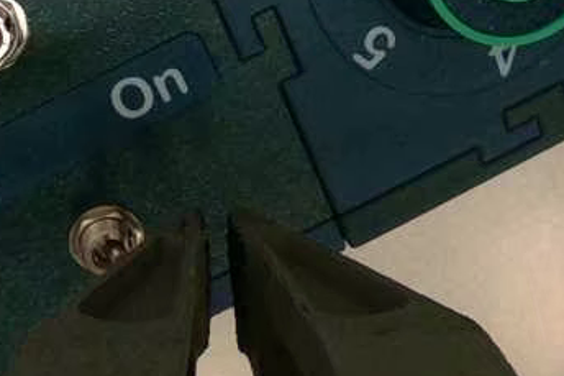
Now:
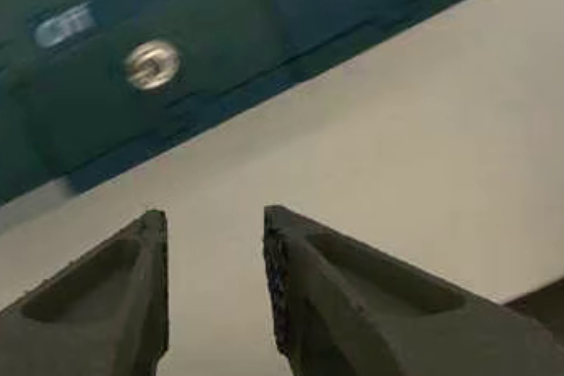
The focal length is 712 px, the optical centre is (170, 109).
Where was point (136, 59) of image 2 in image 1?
[84, 231]
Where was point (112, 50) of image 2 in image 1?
[41, 220]
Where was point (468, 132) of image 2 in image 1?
[553, 204]
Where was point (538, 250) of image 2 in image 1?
out of view
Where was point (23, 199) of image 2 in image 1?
out of view
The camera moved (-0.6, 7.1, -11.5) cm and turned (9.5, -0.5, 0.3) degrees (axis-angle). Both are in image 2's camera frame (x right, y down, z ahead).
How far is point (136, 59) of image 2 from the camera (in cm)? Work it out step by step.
Match in image 1: (84, 231)
Lens distortion: small
Without the rotation = (84, 231) rotated by (-9.5, 0.5, -0.3) degrees = (88, 358)
Shift in y = 358 - 59 = 299 px
Pixels from centre = 358 - 109 = 249 px
Depth = (focal length * move down - pixels from centre * move ahead) / shift = (712 * 7.1 - 249 * (-11.5)) / 299 = (5055.2 - (-2863.5)) / 299 = 7918.7 / 299 = 26.5 cm
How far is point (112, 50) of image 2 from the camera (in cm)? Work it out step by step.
Match in image 1: (41, 220)
Lens distortion: small
Without the rotation = (41, 220) rotated by (-9.5, 0.5, -0.3) degrees = (43, 346)
Shift in y = 346 - 50 = 296 px
Pixels from centre = 346 - 109 = 237 px
Depth = (focal length * move down - pixels from centre * move ahead) / shift = (712 * 7.1 - 237 * (-11.5)) / 296 = (5055.2 - (-2725.5)) / 296 = 7780.7 / 296 = 26.3 cm
